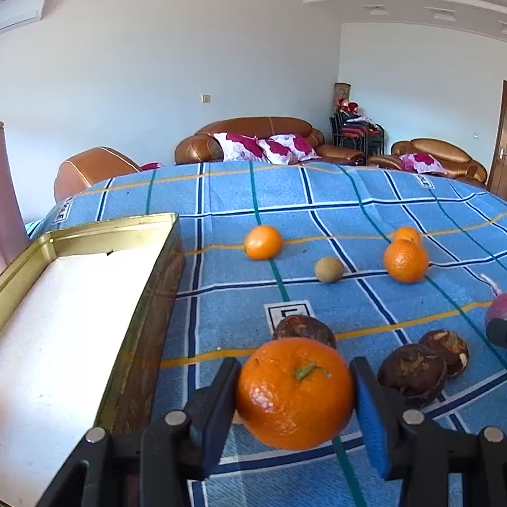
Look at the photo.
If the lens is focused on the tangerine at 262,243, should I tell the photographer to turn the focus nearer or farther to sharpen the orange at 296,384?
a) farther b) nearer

b) nearer

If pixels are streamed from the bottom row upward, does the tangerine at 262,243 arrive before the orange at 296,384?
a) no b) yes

a) no

